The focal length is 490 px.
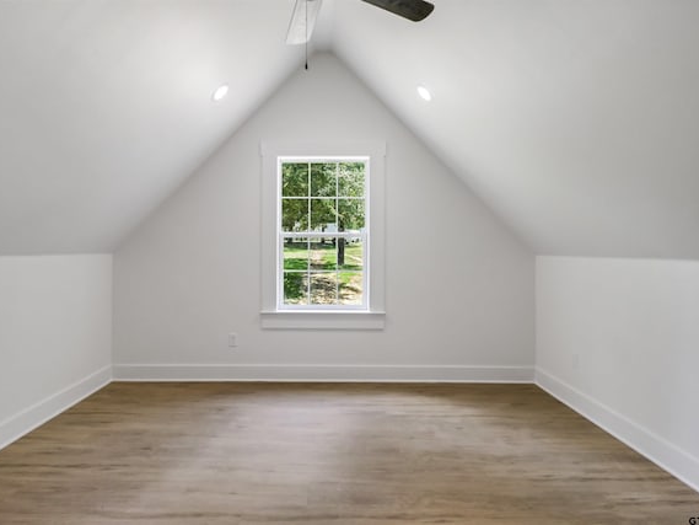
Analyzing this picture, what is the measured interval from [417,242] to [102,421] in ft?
9.52

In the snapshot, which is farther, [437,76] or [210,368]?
[210,368]

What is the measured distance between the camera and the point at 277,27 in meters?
3.25

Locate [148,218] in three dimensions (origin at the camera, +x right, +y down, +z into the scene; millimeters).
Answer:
(-1837, -403, 4390)

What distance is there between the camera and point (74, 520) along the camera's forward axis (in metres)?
2.13

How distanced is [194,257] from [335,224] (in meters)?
1.34

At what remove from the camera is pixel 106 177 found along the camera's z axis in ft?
10.2

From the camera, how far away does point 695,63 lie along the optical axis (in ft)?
5.28

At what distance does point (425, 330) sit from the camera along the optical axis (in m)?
4.48

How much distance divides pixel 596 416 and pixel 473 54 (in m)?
2.58

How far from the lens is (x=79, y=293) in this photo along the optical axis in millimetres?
3828

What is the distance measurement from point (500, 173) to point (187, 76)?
2.23 meters

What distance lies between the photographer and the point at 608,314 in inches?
133

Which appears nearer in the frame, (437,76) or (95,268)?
(437,76)

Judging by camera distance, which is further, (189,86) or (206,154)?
(206,154)

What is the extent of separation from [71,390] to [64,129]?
2.24m

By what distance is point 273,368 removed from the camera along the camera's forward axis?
444 cm

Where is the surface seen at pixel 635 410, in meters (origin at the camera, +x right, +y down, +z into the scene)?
(1.76, 0.91, 3.05)

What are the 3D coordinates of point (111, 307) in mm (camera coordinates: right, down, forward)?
(-2176, 415, 4389)

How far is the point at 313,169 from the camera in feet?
15.0

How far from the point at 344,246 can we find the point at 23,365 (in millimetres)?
2674
